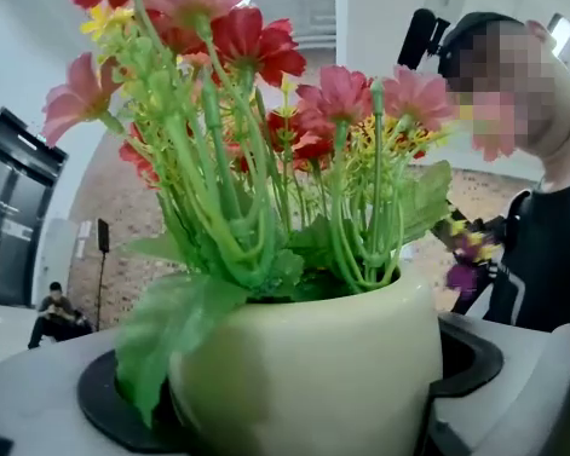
[request] Could you check which is nearer to the camera, the point at (138, 292) or the point at (447, 255)?
Options: the point at (138, 292) | the point at (447, 255)
[reply] the point at (447, 255)
[request] What's the distance to the point at (162, 230) from the camera position?
Options: 5.64 metres | 1.18 metres | 1.99 metres | 3.35 metres
[reply] 1.99 metres
[request] From the camera, how far is the point at (160, 261)?
Options: 1.22 metres | 0.52 metres | 1.87 metres | 0.80 metres
[reply] 1.87 metres
[request] Distance between the point at (447, 255) and the point at (138, 292) please
Options: 3.29 metres | 11.62 metres | 21.83 metres | 6.18 metres
[reply] 3.29 metres
